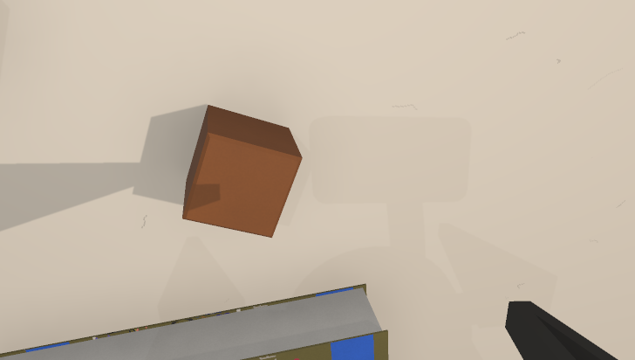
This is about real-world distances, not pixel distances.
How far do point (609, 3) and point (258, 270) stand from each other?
0.201 m

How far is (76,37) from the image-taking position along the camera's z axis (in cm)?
17.0

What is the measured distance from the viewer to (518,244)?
260 millimetres

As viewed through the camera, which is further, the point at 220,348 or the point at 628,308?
the point at 628,308

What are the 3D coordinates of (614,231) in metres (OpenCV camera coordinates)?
(0.168, 0.029, 0.271)

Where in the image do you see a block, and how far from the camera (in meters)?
[240,173], 0.169 meters

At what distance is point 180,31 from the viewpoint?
17.7 centimetres

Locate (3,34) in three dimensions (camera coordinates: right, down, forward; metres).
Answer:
(-0.114, -0.053, 0.164)

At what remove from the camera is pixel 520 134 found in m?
0.229

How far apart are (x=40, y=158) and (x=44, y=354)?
4.01 inches

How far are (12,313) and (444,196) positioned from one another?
21.5cm

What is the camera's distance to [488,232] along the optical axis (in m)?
0.252

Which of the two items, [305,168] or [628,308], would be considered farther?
[628,308]

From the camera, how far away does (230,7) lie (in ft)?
0.580

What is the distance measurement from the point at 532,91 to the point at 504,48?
27 mm

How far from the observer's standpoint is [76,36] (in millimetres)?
170

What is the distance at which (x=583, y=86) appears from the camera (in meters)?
0.225
